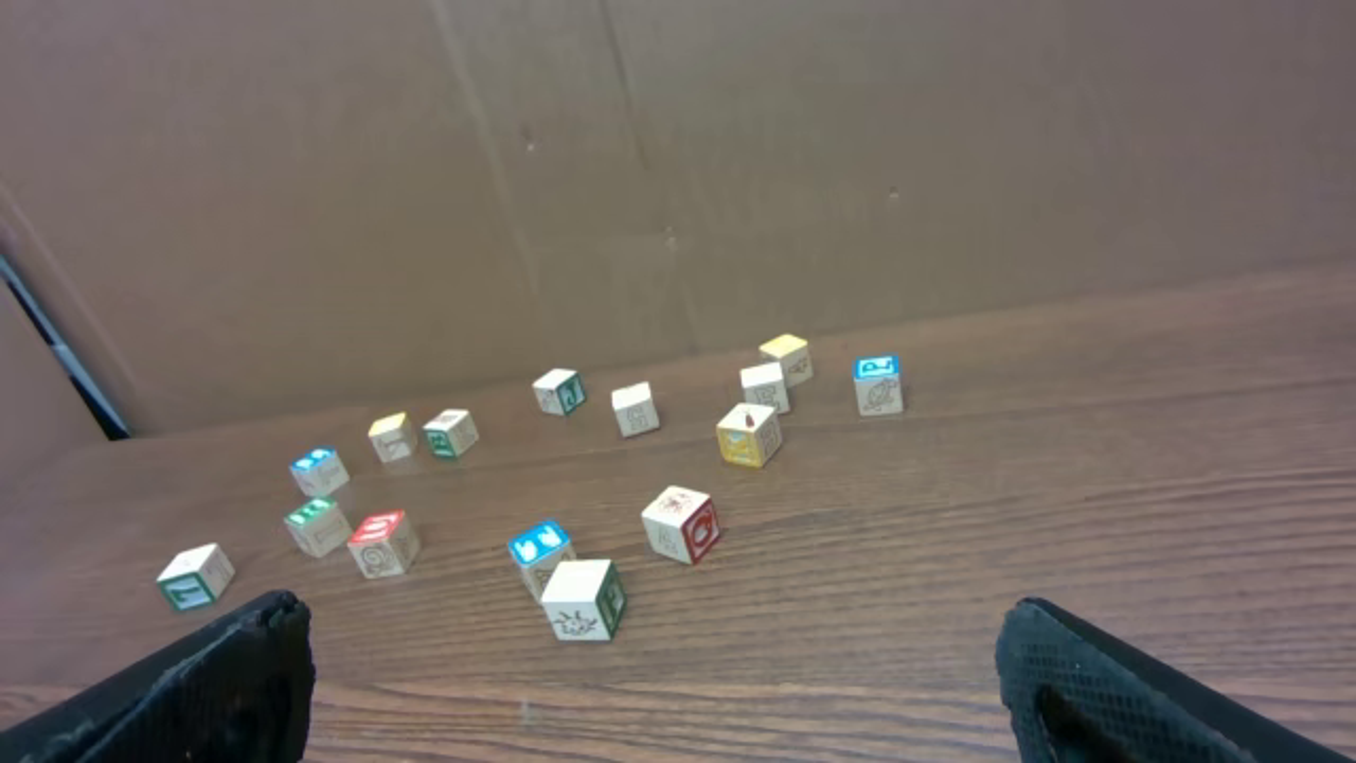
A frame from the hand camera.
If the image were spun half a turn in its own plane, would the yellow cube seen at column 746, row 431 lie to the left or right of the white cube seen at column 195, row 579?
left

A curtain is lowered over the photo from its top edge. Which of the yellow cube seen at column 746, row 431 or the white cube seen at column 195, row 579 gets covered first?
the yellow cube

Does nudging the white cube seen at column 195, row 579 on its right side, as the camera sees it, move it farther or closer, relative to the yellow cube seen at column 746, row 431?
farther

